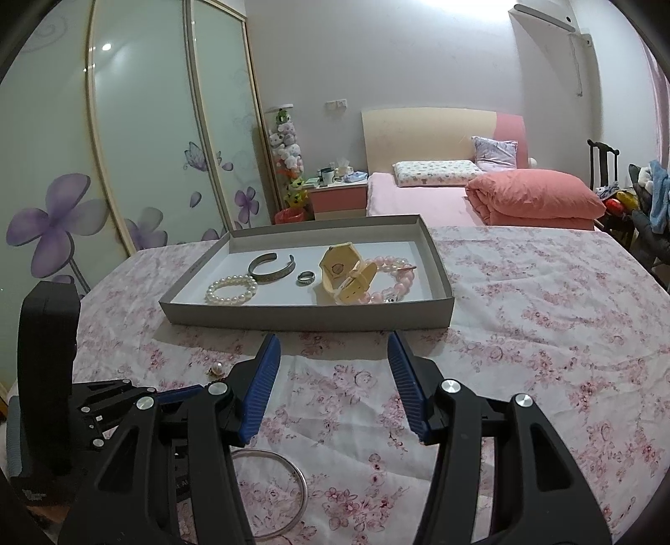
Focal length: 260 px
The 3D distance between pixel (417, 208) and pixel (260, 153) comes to 1.44 m.
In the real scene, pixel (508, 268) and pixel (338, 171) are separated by 1.90 m, point to point.
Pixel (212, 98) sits 1.28 m from the camera.
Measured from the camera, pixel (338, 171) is 1.98 m away.
